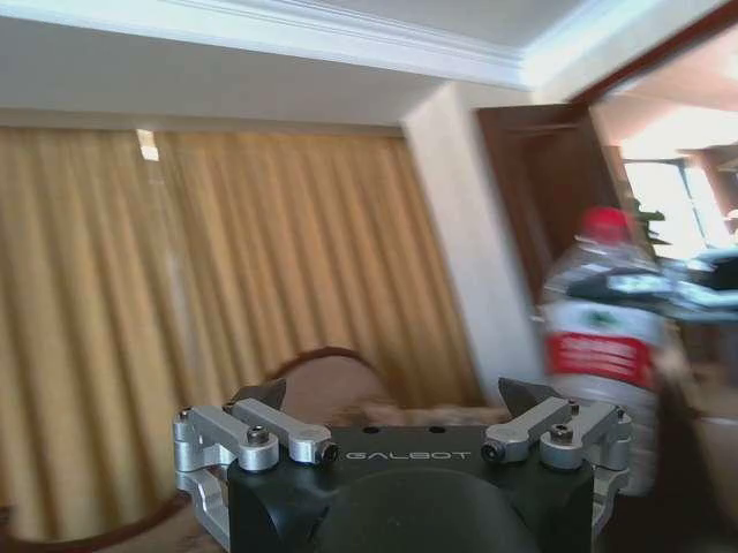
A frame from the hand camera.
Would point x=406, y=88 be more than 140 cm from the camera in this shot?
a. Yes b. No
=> a.
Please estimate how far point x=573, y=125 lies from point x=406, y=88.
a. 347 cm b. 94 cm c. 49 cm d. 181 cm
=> b.
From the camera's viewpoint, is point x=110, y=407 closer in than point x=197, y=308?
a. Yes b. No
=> a.
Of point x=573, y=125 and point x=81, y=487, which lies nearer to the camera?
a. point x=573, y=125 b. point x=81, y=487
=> b.
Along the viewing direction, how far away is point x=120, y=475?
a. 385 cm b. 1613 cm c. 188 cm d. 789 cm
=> c.
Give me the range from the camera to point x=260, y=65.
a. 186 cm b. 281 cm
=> a.
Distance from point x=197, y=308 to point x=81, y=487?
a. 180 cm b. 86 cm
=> b.
